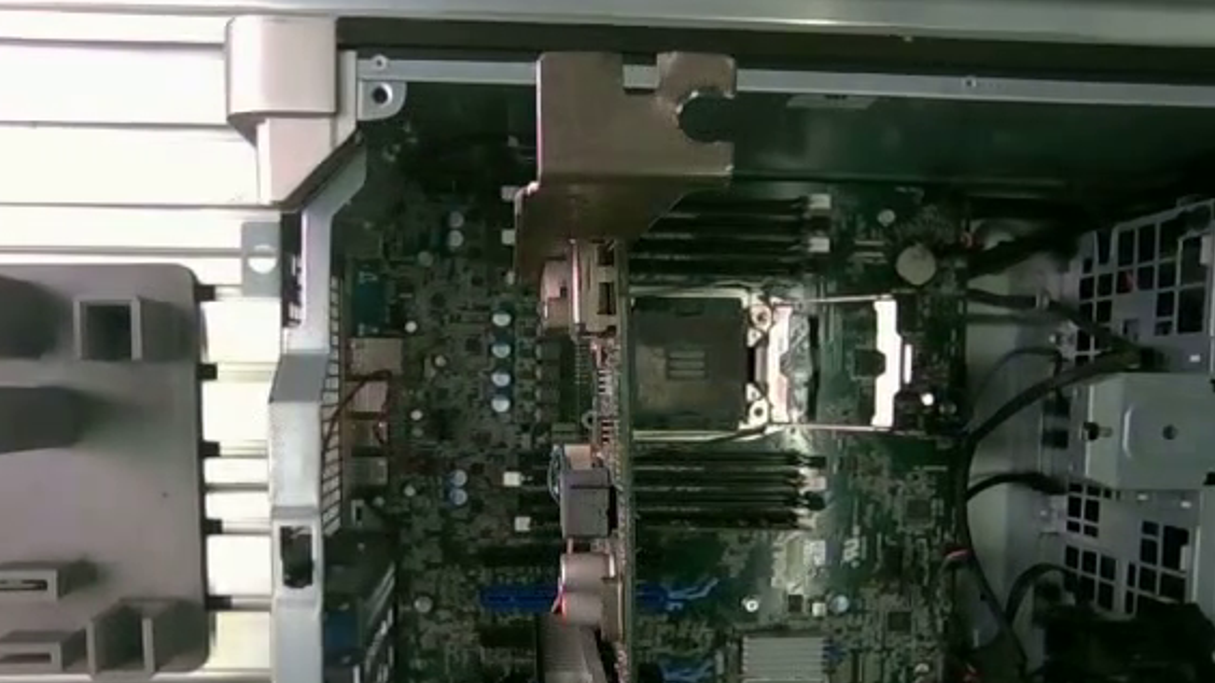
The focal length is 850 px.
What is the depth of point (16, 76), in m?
0.418
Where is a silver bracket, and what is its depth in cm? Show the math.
Location: (619, 160)
Endpoints: (537, 168), (731, 168)
Size in the image = 731 - 537 = 194 px
Physical size ≈ 2.4 cm
Distance = focal length × physical size / size in the image = 850 × 2.4 / 194 = 10.5 cm
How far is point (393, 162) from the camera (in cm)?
33.4
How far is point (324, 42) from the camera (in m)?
0.259
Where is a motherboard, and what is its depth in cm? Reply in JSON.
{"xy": [795, 347], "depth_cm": 41.8}
